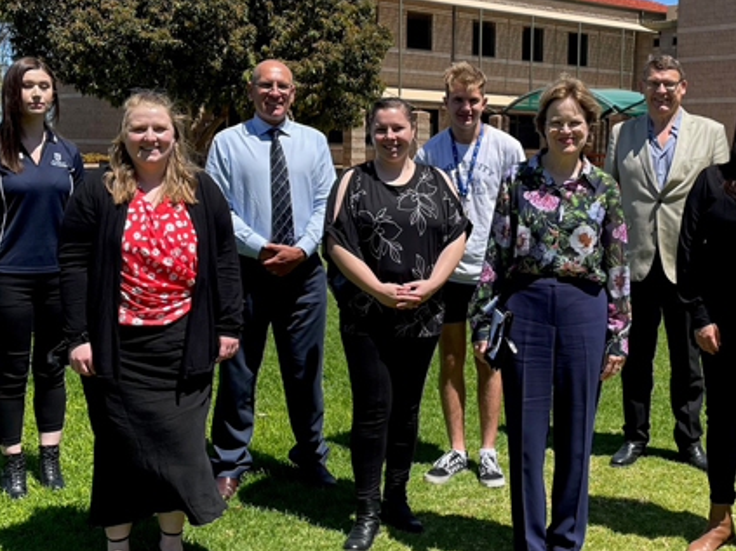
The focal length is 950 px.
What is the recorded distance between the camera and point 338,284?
432cm

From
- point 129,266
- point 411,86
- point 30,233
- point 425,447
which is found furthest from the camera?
point 411,86

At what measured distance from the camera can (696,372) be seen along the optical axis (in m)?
5.25

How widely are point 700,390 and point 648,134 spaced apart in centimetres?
149

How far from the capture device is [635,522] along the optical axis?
14.5ft

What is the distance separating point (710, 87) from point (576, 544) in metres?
35.7

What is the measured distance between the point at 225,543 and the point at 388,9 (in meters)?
35.0

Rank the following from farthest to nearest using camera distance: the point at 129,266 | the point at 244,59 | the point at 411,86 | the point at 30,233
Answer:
the point at 411,86, the point at 244,59, the point at 30,233, the point at 129,266

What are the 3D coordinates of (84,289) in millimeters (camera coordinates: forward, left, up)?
(3817, 1074, -49)

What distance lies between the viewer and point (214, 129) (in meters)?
32.9

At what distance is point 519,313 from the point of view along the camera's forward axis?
385 centimetres

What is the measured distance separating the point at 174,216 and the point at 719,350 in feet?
7.62

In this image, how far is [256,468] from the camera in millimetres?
5307

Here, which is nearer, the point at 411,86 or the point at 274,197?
the point at 274,197

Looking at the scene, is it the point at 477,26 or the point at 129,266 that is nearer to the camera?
the point at 129,266

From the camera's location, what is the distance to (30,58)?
486 centimetres

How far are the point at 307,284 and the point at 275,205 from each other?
419 millimetres

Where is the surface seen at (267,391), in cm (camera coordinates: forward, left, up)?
(701, 71, -83)

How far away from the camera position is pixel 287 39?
2787 cm

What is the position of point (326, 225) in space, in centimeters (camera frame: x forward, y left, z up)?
(419, 18, 22)

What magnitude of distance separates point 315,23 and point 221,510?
2566cm

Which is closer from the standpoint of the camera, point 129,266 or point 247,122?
point 129,266

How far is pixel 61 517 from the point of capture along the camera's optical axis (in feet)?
15.3
